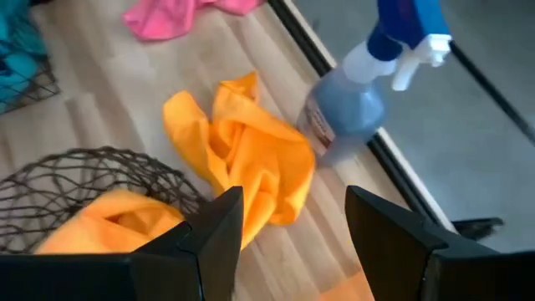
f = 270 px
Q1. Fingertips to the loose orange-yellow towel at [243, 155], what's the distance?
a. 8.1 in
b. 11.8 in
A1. b

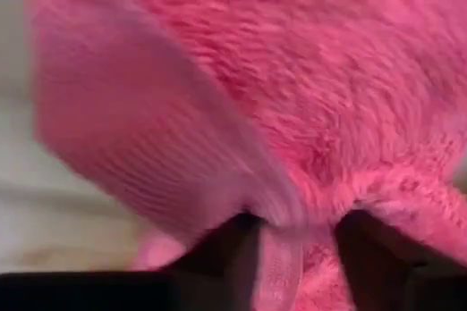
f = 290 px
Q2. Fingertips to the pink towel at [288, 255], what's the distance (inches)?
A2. 0.8 in

